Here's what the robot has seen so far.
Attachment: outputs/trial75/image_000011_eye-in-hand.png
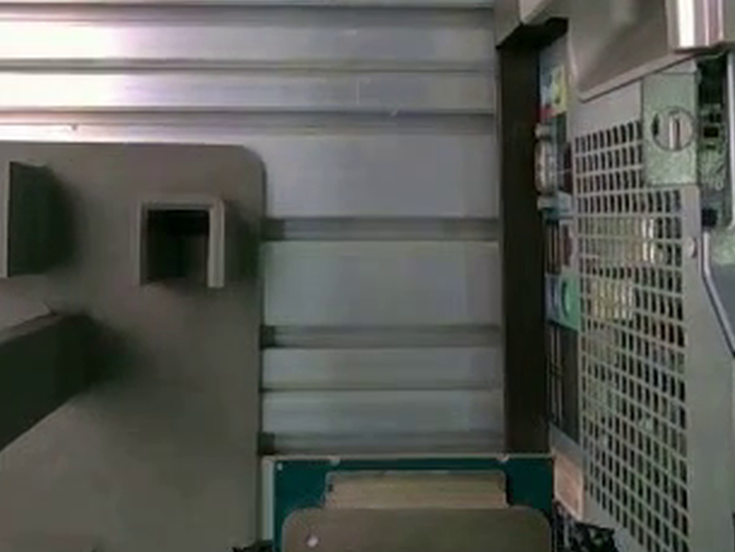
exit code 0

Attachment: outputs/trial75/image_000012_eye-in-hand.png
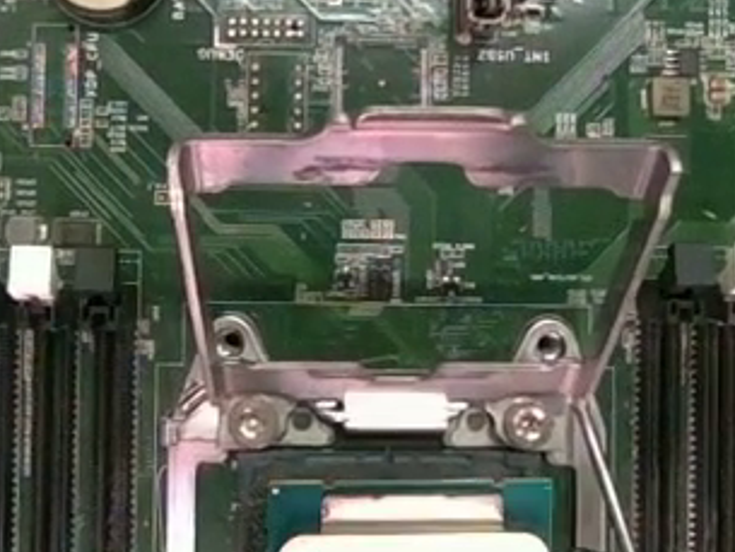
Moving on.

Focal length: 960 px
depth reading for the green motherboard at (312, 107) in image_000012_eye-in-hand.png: 167mm
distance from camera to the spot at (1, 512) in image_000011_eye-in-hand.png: 348mm
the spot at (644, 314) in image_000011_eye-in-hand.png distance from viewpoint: 243mm
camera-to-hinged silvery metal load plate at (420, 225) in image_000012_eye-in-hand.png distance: 169mm
